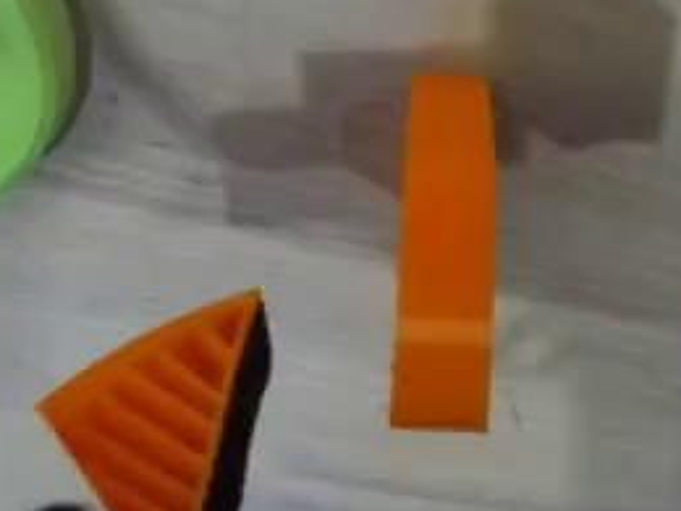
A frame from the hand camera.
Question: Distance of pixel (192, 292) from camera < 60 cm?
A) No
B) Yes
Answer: B)

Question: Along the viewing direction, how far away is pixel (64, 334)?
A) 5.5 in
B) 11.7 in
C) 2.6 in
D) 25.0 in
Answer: B)

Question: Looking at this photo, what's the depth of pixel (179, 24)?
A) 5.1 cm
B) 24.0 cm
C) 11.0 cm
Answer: B)

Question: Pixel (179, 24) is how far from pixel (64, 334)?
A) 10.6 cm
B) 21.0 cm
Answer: A)

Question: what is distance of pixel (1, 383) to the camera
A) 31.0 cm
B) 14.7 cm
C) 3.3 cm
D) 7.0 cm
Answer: A)

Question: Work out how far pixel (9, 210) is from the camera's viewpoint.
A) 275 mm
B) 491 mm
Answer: A)

